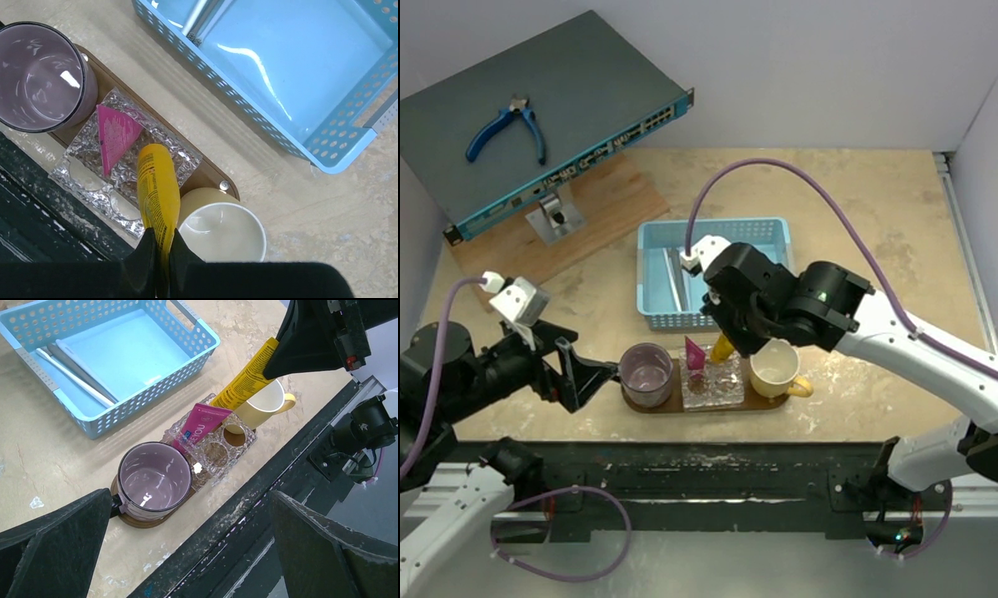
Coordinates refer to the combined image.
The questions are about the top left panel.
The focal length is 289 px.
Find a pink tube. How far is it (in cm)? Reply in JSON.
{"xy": [115, 133], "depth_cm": 20.1}
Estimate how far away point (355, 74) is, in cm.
36.0
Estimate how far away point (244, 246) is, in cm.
26.0
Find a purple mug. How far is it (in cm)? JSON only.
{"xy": [30, 73], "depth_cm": 30.1}
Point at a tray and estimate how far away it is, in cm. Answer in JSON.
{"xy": [207, 173], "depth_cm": 34.0}
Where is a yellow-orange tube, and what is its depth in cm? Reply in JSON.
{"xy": [158, 189], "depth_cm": 15.0}
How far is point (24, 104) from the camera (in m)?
0.291
